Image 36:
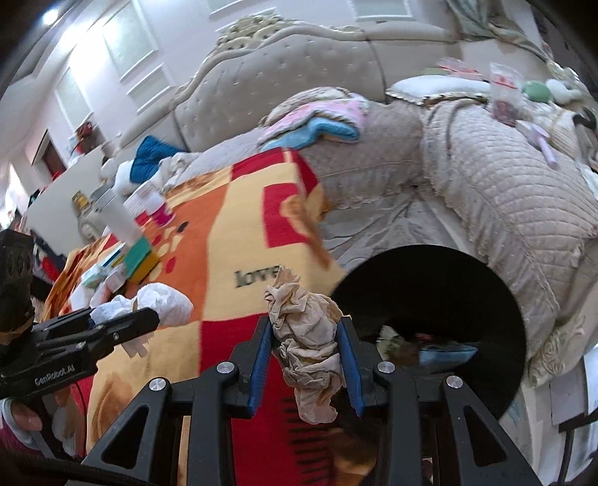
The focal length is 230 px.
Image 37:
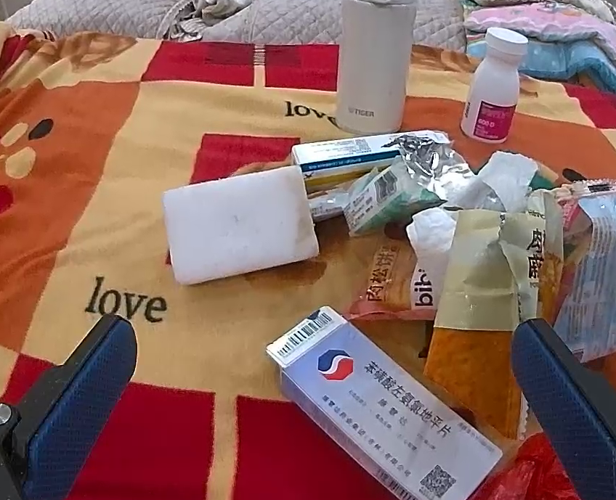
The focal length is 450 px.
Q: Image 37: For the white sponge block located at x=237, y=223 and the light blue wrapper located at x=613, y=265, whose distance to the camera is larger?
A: white sponge block
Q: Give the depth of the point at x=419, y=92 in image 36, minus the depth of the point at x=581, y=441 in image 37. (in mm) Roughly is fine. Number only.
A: 767
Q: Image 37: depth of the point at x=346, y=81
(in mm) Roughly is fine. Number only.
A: 369
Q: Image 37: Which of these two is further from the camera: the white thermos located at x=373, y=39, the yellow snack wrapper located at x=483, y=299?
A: white thermos
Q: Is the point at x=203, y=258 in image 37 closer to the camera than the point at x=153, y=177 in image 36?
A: yes
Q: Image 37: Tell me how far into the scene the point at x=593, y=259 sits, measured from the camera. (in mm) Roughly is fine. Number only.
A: 195
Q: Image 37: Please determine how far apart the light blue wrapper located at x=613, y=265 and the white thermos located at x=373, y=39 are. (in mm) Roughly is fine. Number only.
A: 252
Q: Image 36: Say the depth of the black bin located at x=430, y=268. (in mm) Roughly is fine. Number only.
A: 226
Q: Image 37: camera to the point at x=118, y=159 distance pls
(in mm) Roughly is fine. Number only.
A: 355
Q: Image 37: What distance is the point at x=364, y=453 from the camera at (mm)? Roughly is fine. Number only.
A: 192
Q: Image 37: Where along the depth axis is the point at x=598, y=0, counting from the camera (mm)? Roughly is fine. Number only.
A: 907
